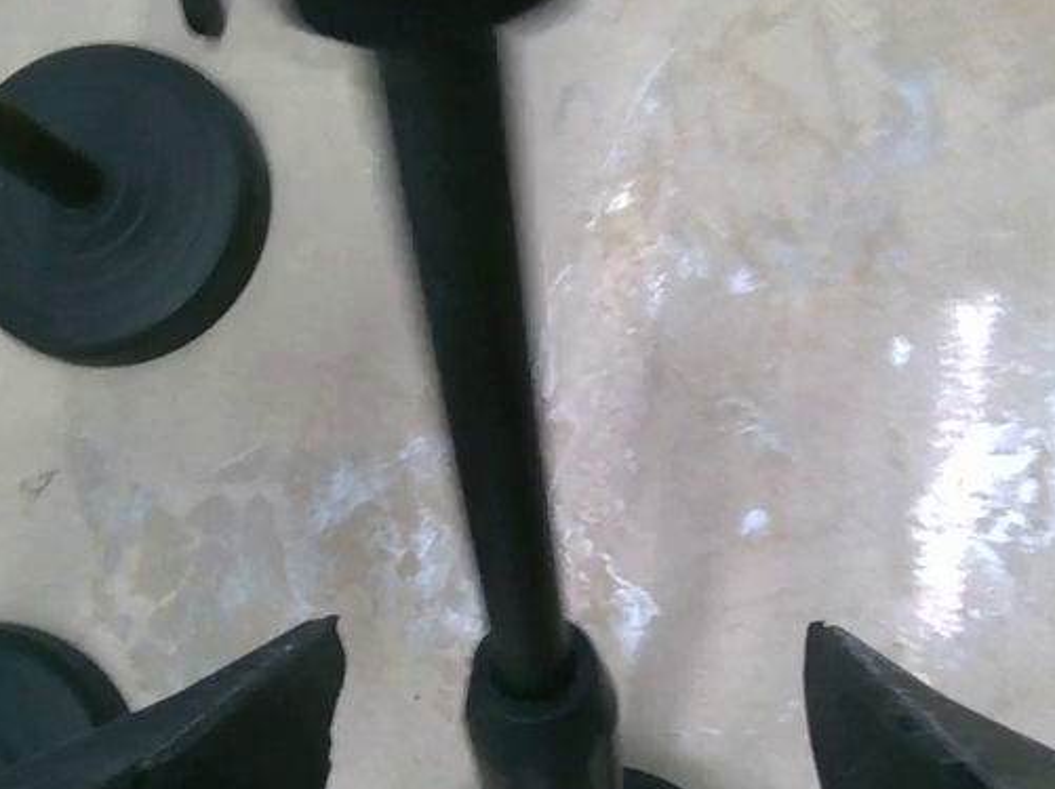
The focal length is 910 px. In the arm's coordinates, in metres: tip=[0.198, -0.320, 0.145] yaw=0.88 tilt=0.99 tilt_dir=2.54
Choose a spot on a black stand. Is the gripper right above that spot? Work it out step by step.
Black stand: at (106, 192)
Going straight down, the gripper lands at: (648, 634)
Error right in the picture: about -0.175 m
Error up in the picture: about 0.141 m
Picture right, in the arm's axes = (cos(yaw), sin(yaw)) = (cos(0.88), sin(0.88)) = (0.637, 0.771)
Picture up, in the arm's axes = (-sin(yaw), cos(yaw)) = (-0.771, 0.637)
Move = error right * picture right + error up * picture up = -0.175 * (0.637, 0.771) + 0.141 * (-0.771, 0.637) = (-0.220, -0.045) m
Target = tip + move = (0.198, -0.320) + (-0.220, -0.045) = (-0.022, -0.365) m
Length of the move = sqrt((-0.220)^2 + (-0.045)^2) = 0.225 m
Lined up (within 0.02 m)? 0.225 >= 0.02, so no
